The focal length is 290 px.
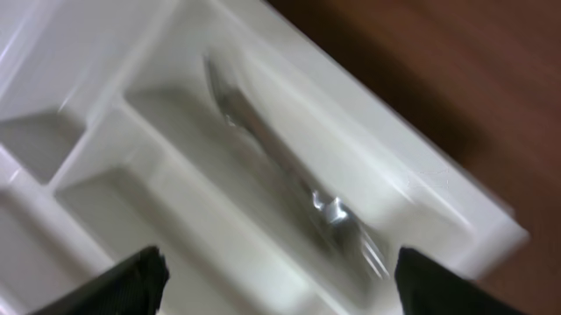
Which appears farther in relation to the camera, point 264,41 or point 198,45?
point 198,45

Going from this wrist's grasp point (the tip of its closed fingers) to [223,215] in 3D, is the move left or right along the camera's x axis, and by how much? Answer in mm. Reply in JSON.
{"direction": "left", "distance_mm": 48}

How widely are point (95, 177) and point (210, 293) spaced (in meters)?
0.149

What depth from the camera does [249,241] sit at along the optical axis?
9.99 inches

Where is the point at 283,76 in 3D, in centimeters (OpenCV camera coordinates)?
(0.5, -6.6, 23.6)

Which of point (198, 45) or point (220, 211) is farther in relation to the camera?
point (220, 211)

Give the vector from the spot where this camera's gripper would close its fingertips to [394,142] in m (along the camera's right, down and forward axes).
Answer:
(0.075, -0.044, 0.087)

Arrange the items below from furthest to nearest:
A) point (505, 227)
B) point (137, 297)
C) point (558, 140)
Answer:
point (558, 140) → point (505, 227) → point (137, 297)

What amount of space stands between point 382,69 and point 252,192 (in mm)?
145

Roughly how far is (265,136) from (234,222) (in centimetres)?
8.2

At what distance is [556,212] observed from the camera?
0.696 ft

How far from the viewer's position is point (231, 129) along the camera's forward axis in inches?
9.74

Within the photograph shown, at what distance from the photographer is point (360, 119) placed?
18.5 cm

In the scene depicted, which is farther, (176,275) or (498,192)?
(176,275)

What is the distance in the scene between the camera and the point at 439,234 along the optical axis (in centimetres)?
19.2

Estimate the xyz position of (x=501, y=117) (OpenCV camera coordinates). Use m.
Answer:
(0.170, -0.030, 0.214)

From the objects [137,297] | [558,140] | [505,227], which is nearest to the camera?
[137,297]

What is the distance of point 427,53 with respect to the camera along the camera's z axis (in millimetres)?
220

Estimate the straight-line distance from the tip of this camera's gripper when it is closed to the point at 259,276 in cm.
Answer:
17.6

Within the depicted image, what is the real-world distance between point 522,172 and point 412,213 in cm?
8.7

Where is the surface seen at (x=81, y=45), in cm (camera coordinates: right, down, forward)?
(-17.6, -9.9, 25.1)

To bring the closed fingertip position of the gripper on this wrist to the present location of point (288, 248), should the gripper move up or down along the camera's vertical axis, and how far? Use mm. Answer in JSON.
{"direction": "down", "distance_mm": 34}

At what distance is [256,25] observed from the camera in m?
0.192

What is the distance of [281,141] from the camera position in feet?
0.791

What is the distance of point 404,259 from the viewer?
3.46 inches

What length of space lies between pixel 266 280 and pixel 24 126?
10.30 inches

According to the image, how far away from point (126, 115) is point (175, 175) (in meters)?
0.070
